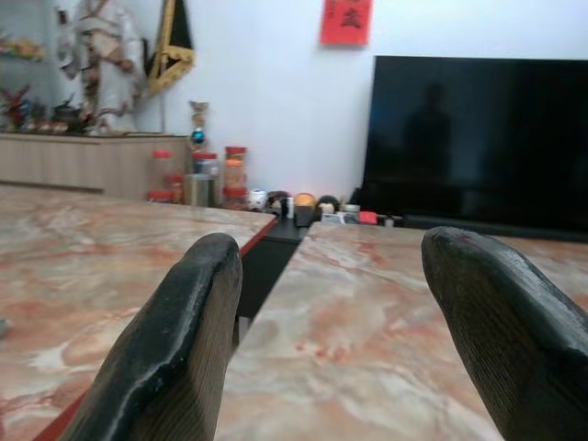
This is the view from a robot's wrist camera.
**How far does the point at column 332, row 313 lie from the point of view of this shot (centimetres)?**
47.4cm.

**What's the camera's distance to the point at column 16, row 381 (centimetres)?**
32.4cm.

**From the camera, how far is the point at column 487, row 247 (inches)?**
3.2in.

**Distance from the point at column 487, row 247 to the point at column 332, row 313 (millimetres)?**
412mm.

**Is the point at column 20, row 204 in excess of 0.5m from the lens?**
Yes.

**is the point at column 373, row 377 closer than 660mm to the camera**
Yes.

